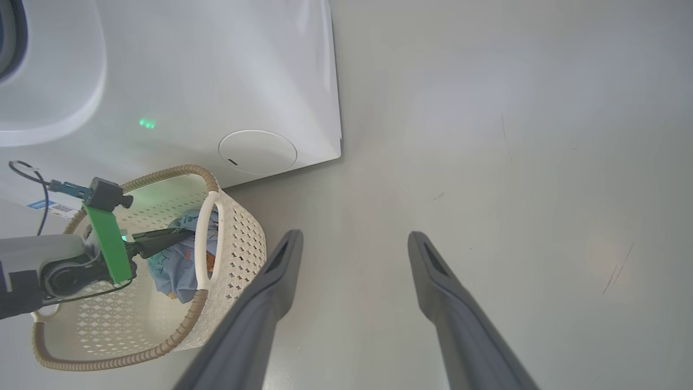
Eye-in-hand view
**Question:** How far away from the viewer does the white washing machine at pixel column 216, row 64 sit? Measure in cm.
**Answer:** about 24.6 cm

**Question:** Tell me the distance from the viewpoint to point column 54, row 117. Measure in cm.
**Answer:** about 29.5 cm

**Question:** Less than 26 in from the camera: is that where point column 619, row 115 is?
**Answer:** yes

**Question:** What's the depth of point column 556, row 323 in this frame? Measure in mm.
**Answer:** about 259 mm

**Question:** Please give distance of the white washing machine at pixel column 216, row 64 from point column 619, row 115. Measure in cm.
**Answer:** about 47.3 cm

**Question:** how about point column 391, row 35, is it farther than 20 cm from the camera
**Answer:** yes

